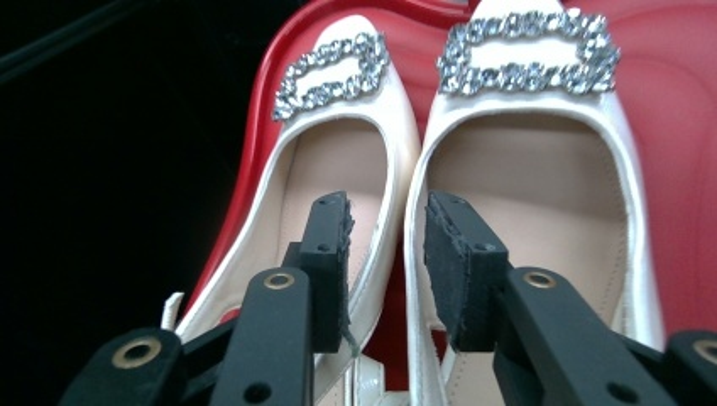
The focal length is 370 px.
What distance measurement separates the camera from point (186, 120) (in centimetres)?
64.9

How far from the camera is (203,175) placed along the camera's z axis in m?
0.726

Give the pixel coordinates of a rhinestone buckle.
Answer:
[328,76]

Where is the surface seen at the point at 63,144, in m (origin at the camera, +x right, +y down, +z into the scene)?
(-0.415, -0.082, 0.515)

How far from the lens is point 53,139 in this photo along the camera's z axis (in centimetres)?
50.2

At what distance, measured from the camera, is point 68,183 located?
544 millimetres

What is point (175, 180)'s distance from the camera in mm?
682

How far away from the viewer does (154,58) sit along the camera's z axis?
0.564 metres

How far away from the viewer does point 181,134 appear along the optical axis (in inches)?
25.66

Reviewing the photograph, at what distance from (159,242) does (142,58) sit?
1.131 feet

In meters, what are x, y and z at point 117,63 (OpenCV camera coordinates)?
(-0.343, -0.199, 0.521)

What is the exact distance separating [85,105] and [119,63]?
7.6 centimetres

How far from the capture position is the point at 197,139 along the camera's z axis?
0.680 m
